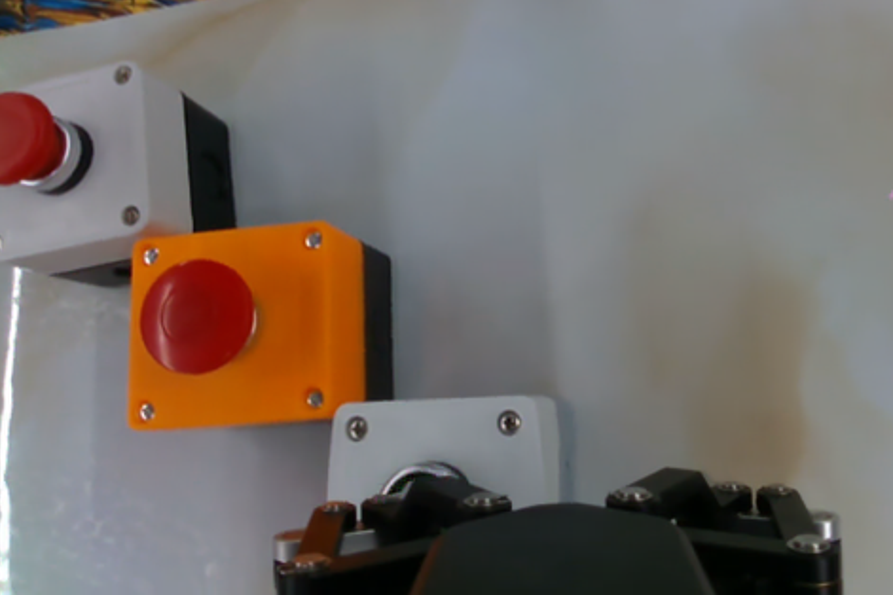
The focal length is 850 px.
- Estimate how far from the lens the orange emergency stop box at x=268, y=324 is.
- 31.1 cm
